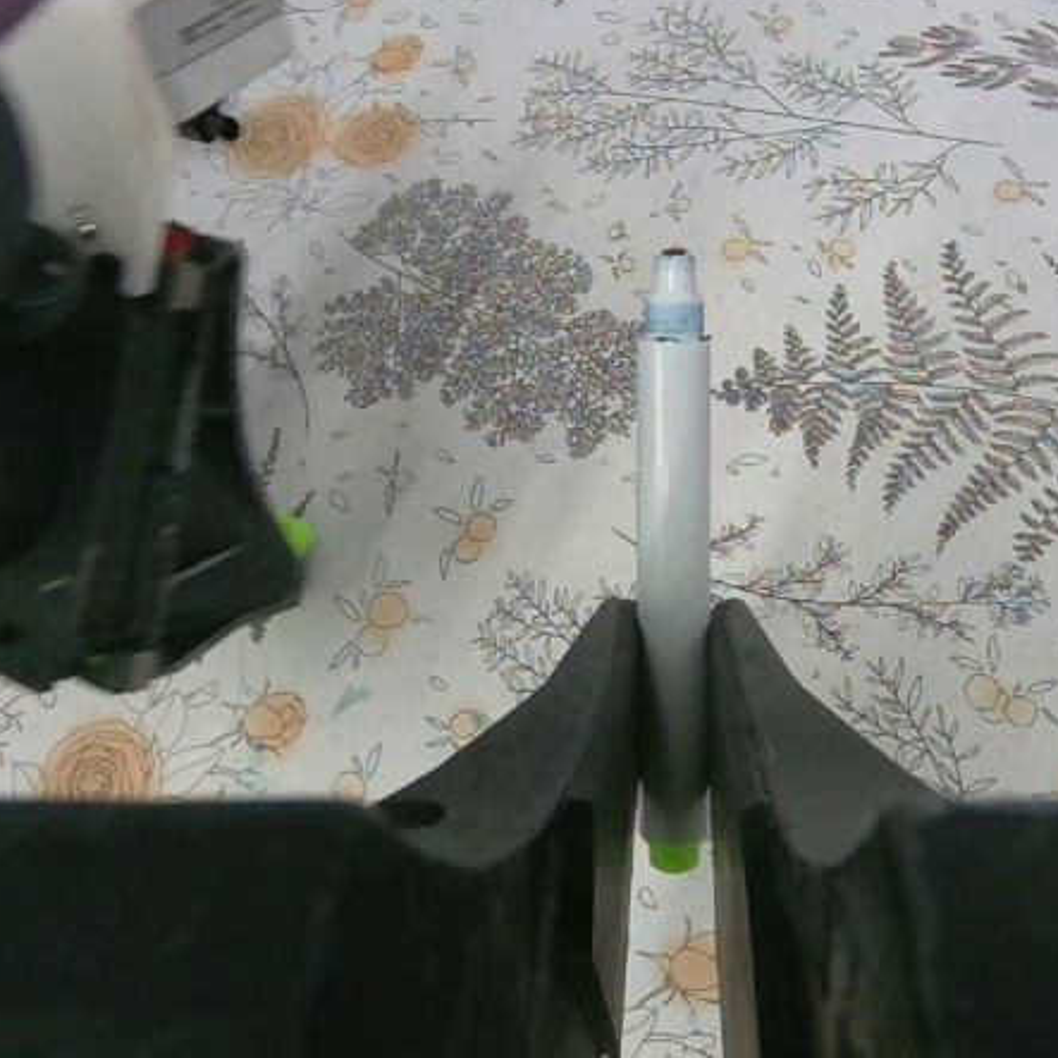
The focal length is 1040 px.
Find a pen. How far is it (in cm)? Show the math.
Location: (672, 579)
Edge pixels: (672, 249), (672, 872)
Size in the image = 872 - 249 = 623 px
Actual size ≈ 8.0 cm
Distance from the camera = focal length × actual size / size in the image = 1040 × 8.0 / 623 = 13.4 cm
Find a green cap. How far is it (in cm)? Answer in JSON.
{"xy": [672, 856], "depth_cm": 13.5}
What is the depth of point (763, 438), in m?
0.31
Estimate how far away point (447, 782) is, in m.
0.08
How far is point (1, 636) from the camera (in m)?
0.21
